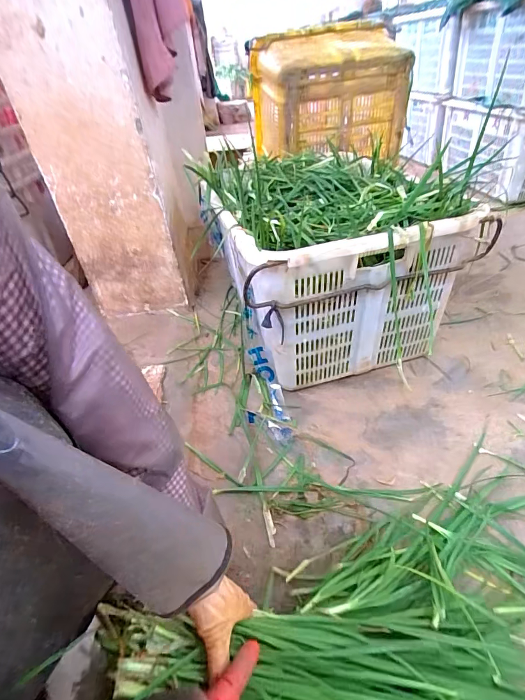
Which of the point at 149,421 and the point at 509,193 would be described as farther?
the point at 509,193

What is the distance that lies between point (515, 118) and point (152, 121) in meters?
1.388

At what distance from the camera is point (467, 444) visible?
2.377 feet

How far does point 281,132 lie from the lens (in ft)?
3.428

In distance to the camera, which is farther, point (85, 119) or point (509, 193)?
point (509, 193)

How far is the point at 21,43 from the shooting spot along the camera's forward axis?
765mm

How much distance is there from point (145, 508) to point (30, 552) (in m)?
0.093

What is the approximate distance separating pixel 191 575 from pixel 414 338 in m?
0.727

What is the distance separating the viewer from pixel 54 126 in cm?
85.7

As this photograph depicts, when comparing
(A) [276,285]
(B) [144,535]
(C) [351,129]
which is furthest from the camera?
(C) [351,129]

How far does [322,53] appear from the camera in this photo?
993 mm

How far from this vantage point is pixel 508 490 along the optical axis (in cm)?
64.3

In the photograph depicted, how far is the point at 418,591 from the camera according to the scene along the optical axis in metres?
0.531

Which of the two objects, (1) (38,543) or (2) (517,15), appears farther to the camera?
(2) (517,15)

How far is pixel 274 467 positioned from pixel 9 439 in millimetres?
563

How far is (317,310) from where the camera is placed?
72.2 centimetres

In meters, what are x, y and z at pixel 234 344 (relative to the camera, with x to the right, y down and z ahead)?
(-0.079, -0.015, 1.049)

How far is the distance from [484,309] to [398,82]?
2.307 feet

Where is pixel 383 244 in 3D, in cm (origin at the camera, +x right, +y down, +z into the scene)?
(20.4, -17.8, 63.3)

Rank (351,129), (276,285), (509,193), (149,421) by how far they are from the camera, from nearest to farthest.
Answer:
(149,421) → (276,285) → (351,129) → (509,193)

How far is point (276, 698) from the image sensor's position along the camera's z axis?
39.5 cm

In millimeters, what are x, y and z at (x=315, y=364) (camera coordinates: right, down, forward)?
(116, 32, 825)

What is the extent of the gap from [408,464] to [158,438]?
1.704 feet
